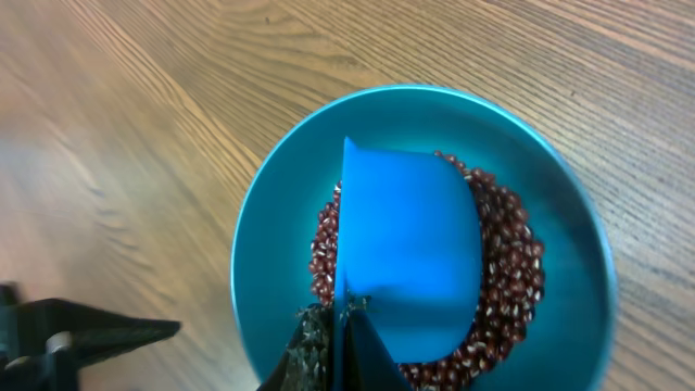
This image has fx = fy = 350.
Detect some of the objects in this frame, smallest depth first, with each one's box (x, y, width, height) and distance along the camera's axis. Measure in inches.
1. teal bowl: [231, 85, 386, 306]; 5.7 in
2. dark red bean: [531, 270, 14, 19]; 6.8 in
3. dark red bean: [531, 241, 14, 17]; 6.8 in
4. dark red bean: [498, 340, 15, 21]; 6.9 in
5. dark red bean: [509, 279, 17, 16]; 6.9 in
6. dark red bean: [485, 340, 13, 22]; 6.9 in
7. dark red bean: [421, 366, 13, 17]; 7.4 in

